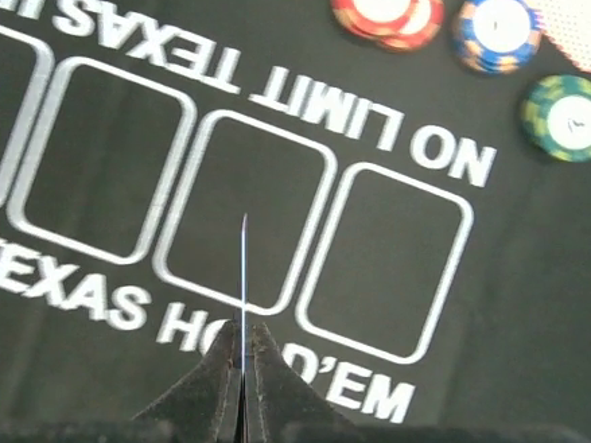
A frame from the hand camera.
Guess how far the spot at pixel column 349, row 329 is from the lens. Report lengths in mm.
281 mm.

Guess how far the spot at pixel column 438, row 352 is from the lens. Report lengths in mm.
286 mm.

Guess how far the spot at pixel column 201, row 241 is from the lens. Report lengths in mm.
273 mm.

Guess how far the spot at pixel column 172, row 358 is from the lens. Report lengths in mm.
268 mm.

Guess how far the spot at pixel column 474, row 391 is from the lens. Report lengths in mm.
288 mm.

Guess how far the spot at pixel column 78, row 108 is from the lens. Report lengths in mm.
269 mm.

